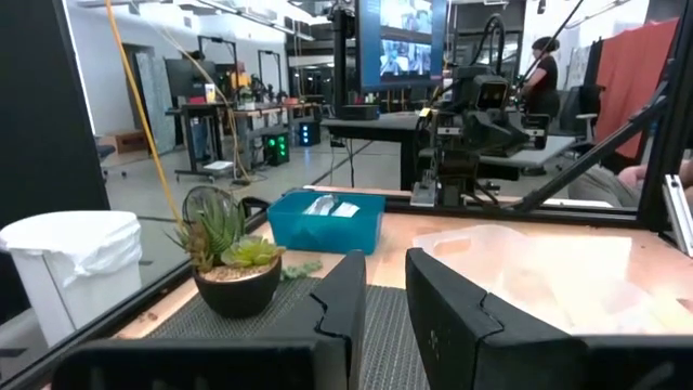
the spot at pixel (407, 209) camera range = 74.4 cm
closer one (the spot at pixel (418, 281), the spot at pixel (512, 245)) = the spot at pixel (418, 281)
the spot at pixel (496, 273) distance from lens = 49.9 cm
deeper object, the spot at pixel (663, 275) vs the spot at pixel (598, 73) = the spot at pixel (598, 73)
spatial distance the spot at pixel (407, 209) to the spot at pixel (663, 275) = 41.8 cm
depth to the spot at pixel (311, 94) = 533.5 cm
